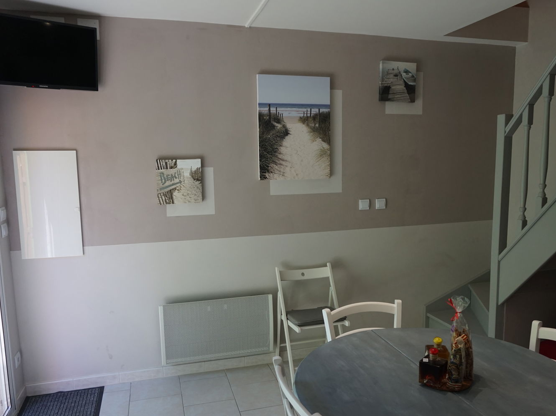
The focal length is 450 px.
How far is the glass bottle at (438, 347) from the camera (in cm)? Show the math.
Edges: (424, 353), (449, 353)
Actual size ≈ 9.4 cm
Apparent size = 449 - 424 = 25 px
Depth = focal length × actual size / apparent size = 450 × 9.4 / 25 = 169.2 cm
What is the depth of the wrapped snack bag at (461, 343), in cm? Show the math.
Edges: (459, 295), (459, 390)
Actual size ≈ 34.0 cm
Apparent size = 390 - 295 = 95 px
Depth = focal length × actual size / apparent size = 450 × 34.0 / 95 = 161.1 cm
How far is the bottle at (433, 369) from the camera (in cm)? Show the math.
Edges: (432, 345), (432, 388)
Actual size ≈ 15.5 cm
Apparent size = 388 - 345 = 43 px
Depth = focal length × actual size / apparent size = 450 × 15.5 / 43 = 162.2 cm
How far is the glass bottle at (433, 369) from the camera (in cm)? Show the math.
Edges: (432, 345), (433, 388)
Actual size ≈ 15.4 cm
Apparent size = √((433 - 432)² + (388 - 345)²) = 43 px
Depth = focal length × actual size / apparent size = 450 × 15.4 / 43 = 161.2 cm
